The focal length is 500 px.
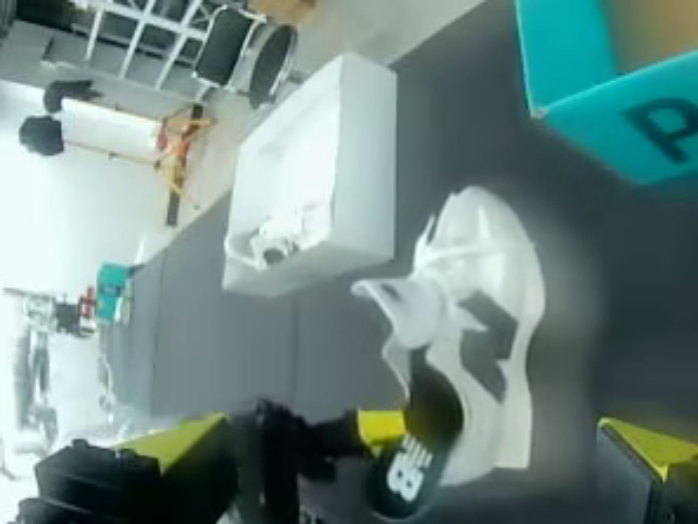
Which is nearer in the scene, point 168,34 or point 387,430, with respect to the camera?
point 387,430

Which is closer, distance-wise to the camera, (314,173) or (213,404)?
(314,173)

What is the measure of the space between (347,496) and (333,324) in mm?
257

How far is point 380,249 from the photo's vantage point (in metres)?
0.637

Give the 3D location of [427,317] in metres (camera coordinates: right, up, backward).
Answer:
(0.063, -0.045, -0.395)

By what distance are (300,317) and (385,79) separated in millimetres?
409

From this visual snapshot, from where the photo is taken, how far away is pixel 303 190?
2.874 feet

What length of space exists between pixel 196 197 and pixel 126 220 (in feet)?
2.793

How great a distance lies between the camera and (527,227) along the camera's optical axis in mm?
471

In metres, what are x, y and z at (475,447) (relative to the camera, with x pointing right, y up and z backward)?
(0.103, -0.158, -0.394)

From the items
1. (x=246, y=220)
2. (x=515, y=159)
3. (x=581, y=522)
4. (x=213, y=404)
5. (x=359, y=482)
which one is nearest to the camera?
(x=581, y=522)

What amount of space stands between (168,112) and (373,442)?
5.234 meters

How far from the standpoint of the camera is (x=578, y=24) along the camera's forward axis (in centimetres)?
36.0

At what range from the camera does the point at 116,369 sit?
9.279 feet

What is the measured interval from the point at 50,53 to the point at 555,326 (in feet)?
18.332

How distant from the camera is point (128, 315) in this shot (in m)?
2.552

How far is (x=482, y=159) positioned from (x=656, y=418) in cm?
33.6

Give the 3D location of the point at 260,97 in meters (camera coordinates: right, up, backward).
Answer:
(-0.369, 0.652, -1.920)

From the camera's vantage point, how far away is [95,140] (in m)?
4.526

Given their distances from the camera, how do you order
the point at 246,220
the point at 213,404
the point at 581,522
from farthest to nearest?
the point at 213,404
the point at 246,220
the point at 581,522

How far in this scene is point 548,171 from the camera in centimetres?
45.7

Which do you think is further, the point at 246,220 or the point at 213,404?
the point at 213,404

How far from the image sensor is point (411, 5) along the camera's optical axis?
215.0 cm
